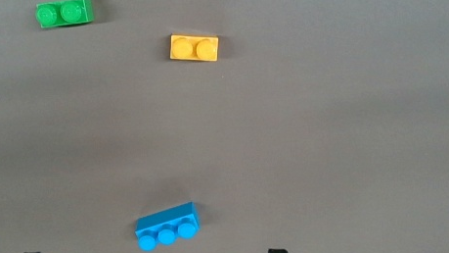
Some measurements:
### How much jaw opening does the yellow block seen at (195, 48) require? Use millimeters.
32

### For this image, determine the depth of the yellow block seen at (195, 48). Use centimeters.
50

